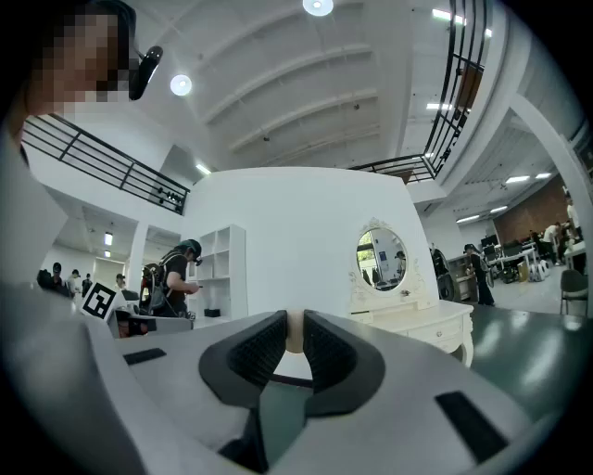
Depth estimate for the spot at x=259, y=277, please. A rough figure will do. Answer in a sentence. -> Its depth is about 1.6 meters.
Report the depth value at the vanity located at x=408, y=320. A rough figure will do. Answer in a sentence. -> It's roughly 0.7 meters from the lens.
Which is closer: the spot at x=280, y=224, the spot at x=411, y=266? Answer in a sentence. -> It looks like the spot at x=411, y=266 is nearer.
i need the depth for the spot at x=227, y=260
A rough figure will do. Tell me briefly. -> Maybe 1.6 meters.
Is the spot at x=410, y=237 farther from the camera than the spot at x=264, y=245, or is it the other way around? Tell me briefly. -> The spot at x=264, y=245.
